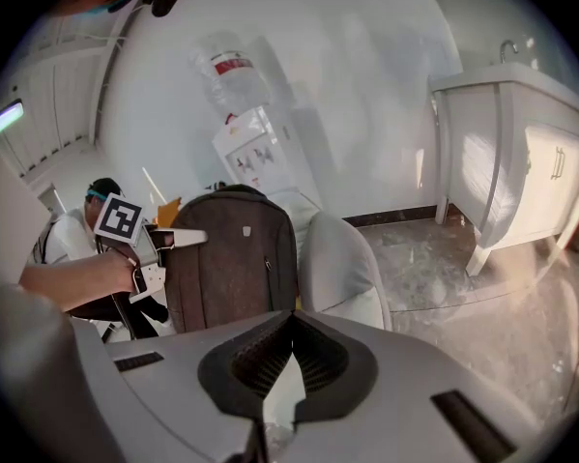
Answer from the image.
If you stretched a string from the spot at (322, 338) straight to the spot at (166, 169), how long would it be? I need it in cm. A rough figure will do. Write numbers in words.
one hundred seventy-nine centimetres
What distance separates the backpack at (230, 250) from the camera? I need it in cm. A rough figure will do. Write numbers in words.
twenty-eight centimetres
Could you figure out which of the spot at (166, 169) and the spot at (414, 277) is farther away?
the spot at (166, 169)
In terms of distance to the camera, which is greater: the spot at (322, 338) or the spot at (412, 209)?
the spot at (412, 209)
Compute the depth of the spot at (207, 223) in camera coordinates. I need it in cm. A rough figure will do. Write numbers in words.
twenty-six centimetres
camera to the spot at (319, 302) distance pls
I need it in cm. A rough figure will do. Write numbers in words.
thirty-six centimetres
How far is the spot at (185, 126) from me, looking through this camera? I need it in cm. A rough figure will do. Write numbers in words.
eighty-three centimetres
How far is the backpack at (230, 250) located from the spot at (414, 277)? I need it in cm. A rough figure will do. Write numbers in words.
seventy-six centimetres
